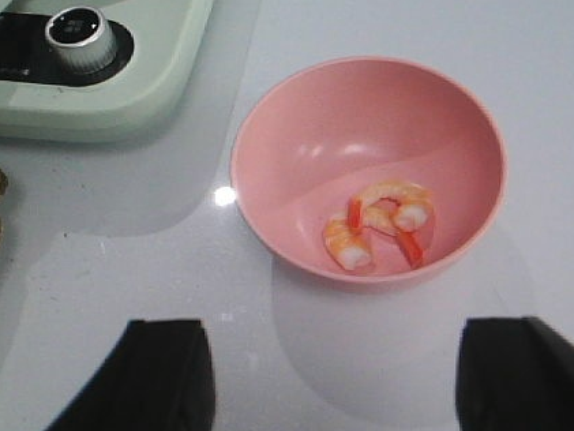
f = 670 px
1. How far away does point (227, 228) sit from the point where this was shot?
~38.1 centimeters
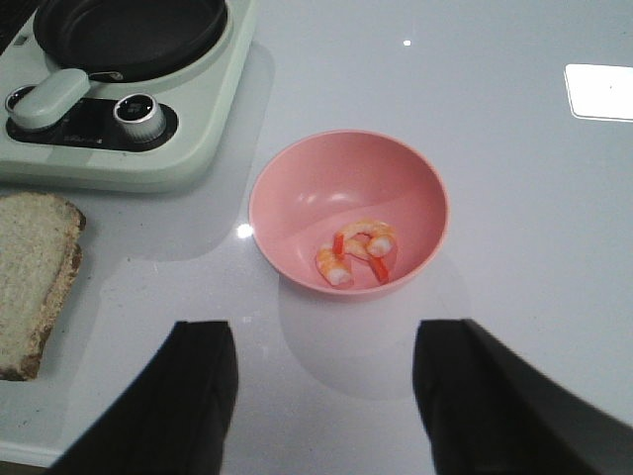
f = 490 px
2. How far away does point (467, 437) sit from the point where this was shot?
~7.9 centimeters
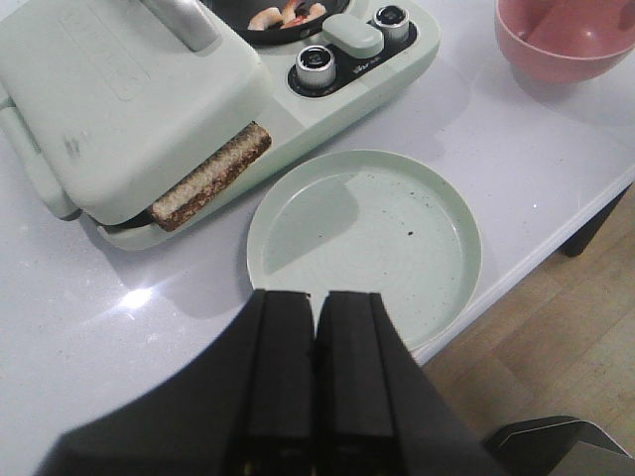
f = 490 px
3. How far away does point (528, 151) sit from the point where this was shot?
~44.6 centimeters
